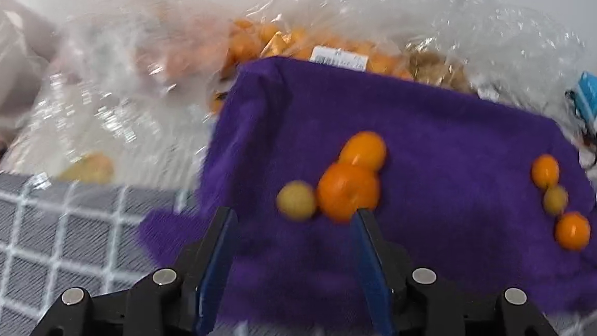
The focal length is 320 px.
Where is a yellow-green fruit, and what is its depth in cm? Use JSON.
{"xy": [297, 200], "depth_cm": 19.5}
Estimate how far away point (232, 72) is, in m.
0.311
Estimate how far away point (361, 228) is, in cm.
10.2
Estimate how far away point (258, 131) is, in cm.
22.9
